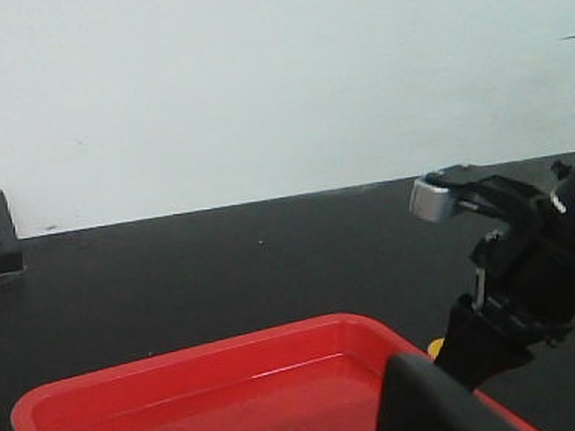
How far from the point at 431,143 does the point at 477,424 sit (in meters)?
1.126

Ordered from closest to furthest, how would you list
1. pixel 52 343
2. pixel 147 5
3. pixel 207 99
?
pixel 52 343 → pixel 147 5 → pixel 207 99

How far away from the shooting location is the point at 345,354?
68.4 centimetres

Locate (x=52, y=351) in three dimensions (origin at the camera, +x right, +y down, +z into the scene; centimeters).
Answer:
(-21.2, 12.3, 65.8)

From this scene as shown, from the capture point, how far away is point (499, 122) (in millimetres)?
1262

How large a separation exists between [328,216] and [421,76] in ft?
0.904

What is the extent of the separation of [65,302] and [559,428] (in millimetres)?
460

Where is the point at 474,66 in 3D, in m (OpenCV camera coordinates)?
(0.279, -0.226, 1.186)

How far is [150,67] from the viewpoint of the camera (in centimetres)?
90.2

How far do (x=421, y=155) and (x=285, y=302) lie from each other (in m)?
0.498

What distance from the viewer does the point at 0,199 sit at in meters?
0.834

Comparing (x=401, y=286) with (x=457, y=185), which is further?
(x=401, y=286)

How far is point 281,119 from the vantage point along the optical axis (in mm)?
1033

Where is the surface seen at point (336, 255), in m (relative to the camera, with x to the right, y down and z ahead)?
(0.057, 0.048, 0.899)

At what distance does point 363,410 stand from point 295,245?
0.336m

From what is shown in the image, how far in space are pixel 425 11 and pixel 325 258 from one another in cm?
42.3

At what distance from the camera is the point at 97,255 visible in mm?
854

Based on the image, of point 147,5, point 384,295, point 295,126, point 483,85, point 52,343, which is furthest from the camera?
point 483,85

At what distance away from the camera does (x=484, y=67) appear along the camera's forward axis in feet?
3.936

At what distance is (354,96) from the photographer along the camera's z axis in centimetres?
108.4

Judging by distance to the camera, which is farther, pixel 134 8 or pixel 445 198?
pixel 134 8

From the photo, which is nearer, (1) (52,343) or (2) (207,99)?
(1) (52,343)

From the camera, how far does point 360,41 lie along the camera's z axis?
1.056 m
